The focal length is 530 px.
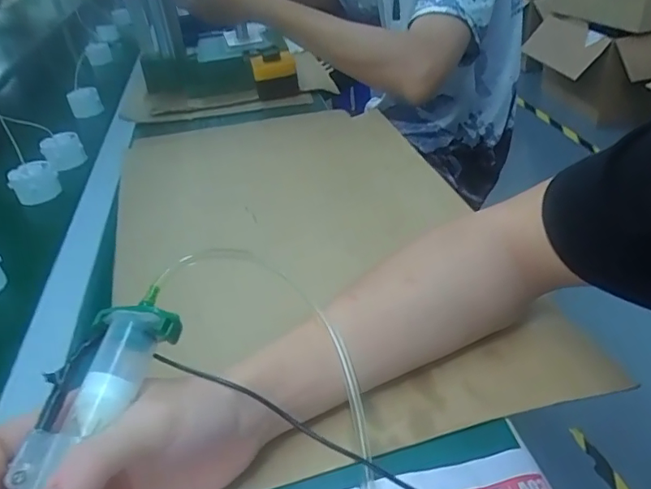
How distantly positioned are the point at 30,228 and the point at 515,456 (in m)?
0.621

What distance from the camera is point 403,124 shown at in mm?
1049

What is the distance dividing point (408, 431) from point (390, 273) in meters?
0.107

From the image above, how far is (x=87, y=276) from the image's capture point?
2.347 ft

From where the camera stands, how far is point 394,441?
1.075 ft

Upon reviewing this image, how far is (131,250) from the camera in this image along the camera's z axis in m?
0.787

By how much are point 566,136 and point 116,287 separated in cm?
202.0

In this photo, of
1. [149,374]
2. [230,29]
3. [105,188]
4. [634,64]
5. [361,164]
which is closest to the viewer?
[149,374]

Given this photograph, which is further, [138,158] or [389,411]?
[138,158]

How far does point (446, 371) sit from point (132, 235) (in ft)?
1.853

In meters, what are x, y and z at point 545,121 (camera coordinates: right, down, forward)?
(0.923, -0.515, 2.212)

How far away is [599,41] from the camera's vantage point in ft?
6.592

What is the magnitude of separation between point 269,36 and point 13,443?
82.3 centimetres

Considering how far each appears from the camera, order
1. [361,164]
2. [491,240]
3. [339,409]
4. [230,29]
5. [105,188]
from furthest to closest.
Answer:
[230,29] > [105,188] > [361,164] > [491,240] > [339,409]

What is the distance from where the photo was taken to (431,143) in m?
0.993

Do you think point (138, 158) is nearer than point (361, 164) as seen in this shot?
No

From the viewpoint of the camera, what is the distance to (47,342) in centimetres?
67.1

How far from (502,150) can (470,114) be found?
119 mm

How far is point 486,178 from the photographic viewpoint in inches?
40.86

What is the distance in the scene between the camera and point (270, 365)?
1.029 ft

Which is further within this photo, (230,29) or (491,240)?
(230,29)

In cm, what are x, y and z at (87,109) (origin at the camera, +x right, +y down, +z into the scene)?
(-42.2, -23.9, 93.5)

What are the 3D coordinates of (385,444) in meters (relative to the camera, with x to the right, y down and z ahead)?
(0.037, 0.123, 0.326)
